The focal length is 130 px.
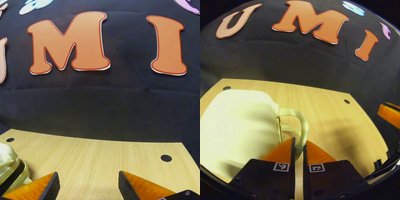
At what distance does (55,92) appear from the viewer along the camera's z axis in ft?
1.80

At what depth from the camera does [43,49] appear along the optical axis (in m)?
0.49

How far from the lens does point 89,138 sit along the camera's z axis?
62.1 centimetres

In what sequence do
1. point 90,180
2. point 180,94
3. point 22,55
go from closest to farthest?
point 90,180
point 180,94
point 22,55

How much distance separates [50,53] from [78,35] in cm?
14.9

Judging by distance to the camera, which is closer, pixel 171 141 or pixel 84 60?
pixel 84 60

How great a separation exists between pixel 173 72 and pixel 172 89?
0.07 meters

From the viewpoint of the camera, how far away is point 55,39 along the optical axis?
469 mm

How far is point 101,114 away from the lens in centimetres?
55.7

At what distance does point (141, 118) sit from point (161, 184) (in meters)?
0.32

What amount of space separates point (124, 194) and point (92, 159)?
1.311 ft

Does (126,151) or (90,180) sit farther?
(126,151)

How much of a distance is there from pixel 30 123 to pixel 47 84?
1.004ft

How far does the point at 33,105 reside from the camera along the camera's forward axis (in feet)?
1.97

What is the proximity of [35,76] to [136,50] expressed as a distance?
0.46 m

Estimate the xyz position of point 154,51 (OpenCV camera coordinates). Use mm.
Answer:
(212, -221, 428)

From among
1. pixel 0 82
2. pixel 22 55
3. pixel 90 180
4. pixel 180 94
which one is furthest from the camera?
pixel 0 82

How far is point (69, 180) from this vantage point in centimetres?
34.3

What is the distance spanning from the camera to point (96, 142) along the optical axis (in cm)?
59.6

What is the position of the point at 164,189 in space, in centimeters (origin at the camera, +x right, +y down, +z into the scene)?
(6.5, 9.0, 7.9)

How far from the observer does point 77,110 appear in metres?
0.57

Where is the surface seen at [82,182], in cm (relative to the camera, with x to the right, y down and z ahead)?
(-5.4, 30.9, 33.9)
